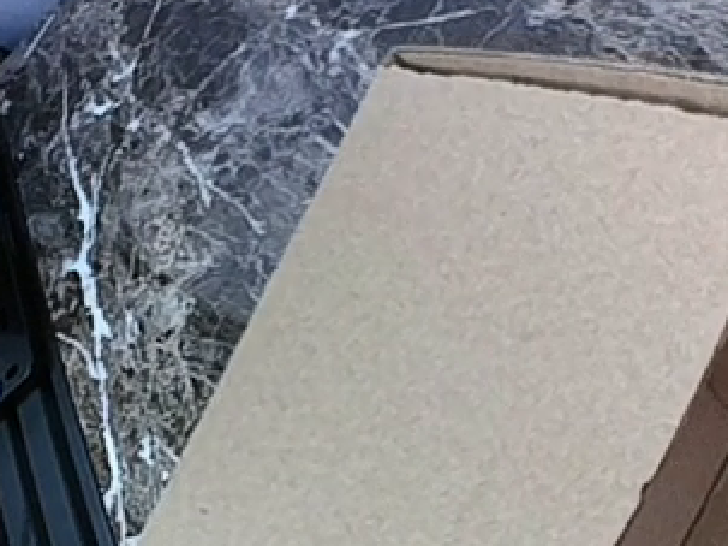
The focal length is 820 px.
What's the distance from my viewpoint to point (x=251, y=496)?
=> 3.7 in
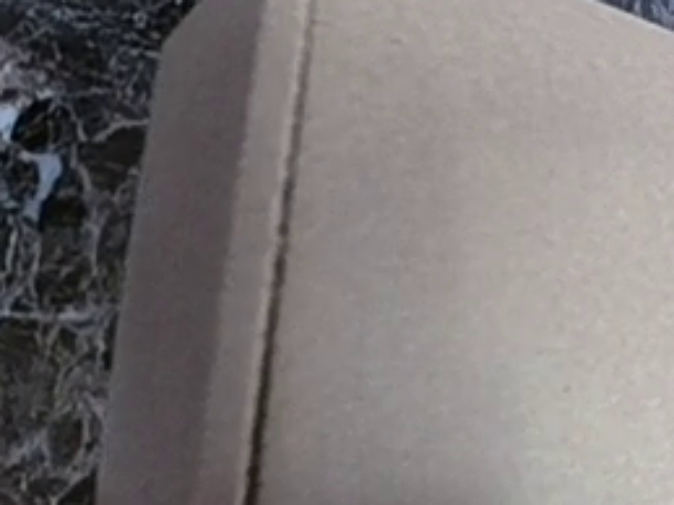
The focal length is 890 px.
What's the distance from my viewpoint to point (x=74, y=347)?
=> 5.8 in
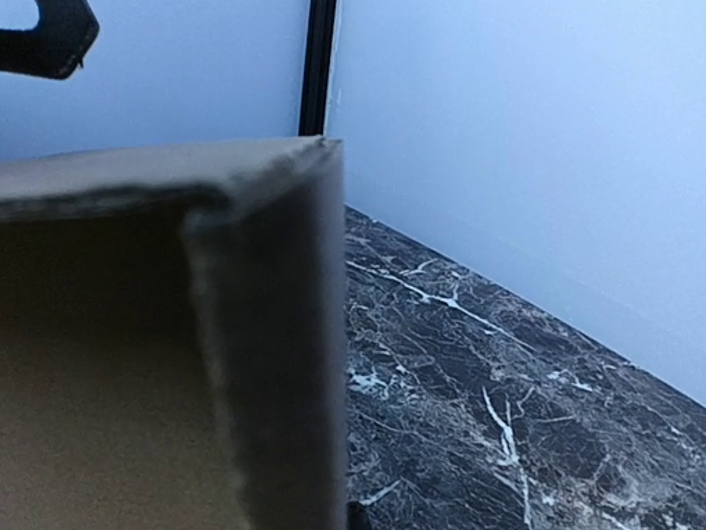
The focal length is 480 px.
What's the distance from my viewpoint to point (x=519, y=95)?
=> 19.5 in
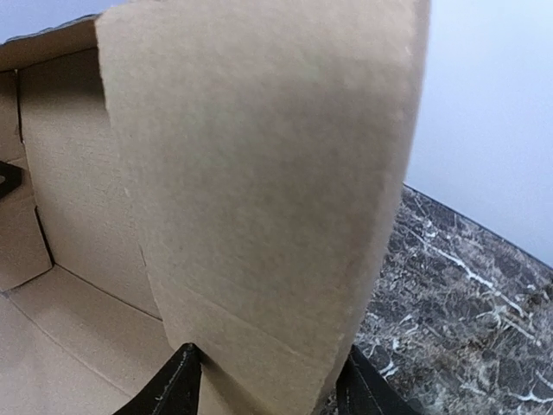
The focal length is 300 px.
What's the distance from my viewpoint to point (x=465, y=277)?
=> 15.6 in
